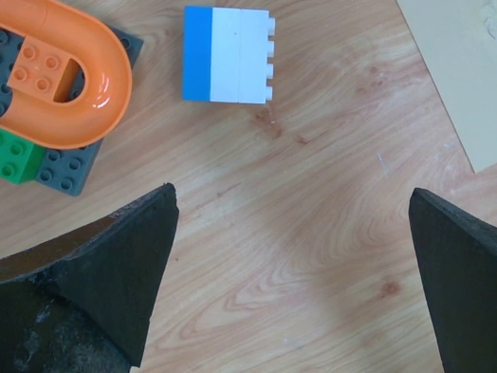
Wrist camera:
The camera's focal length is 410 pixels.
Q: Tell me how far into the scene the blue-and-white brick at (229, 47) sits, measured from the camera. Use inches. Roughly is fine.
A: Approximately 11 in.
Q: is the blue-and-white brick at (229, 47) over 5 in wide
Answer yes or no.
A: No.
